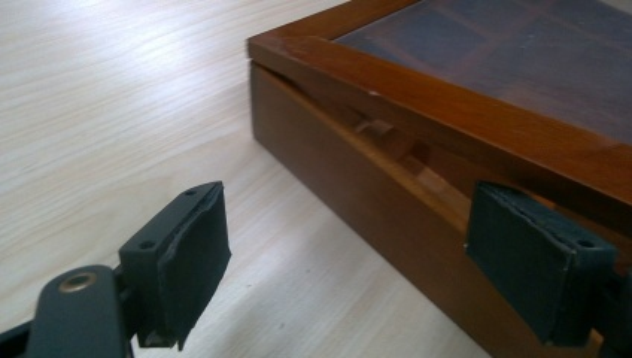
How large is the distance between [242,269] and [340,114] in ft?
0.263

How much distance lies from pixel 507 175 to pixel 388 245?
6.9 cm

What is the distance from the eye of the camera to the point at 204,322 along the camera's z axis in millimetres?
130

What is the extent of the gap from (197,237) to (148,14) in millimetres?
249

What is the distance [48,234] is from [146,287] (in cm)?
12.0

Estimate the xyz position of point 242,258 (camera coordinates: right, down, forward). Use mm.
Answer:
(-34, 36, 147)

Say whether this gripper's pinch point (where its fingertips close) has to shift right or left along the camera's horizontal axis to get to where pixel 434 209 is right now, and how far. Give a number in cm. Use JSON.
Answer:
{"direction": "right", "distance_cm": 3.3}

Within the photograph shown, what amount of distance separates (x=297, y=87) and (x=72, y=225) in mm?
120

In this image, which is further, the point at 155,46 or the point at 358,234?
the point at 155,46

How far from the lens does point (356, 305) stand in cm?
14.1

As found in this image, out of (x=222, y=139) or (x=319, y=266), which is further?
(x=222, y=139)

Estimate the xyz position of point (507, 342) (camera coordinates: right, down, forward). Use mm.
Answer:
(70, 60, 118)

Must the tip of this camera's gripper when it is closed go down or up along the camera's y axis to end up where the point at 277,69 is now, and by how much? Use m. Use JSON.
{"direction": "up", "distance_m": 0.056}

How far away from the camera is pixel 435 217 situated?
116 millimetres

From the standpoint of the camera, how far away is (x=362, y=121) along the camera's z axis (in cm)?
13.4

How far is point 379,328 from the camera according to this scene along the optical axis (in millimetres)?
136

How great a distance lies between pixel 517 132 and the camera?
0.296ft

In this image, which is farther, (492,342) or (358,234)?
(358,234)

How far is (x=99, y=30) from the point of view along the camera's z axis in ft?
0.757

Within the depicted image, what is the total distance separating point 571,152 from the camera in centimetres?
8.4

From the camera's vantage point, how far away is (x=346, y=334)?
0.133 meters

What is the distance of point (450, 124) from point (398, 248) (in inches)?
2.66

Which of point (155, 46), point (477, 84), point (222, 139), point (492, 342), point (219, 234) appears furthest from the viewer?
point (155, 46)

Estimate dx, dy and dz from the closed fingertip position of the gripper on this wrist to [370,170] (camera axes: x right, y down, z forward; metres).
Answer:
(0.012, -0.011, 0.015)

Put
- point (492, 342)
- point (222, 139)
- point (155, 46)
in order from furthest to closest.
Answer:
point (155, 46) → point (222, 139) → point (492, 342)

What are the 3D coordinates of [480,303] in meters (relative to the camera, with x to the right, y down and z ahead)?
(0.062, 0.047, 0.121)

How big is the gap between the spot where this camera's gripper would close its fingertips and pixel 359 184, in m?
0.027
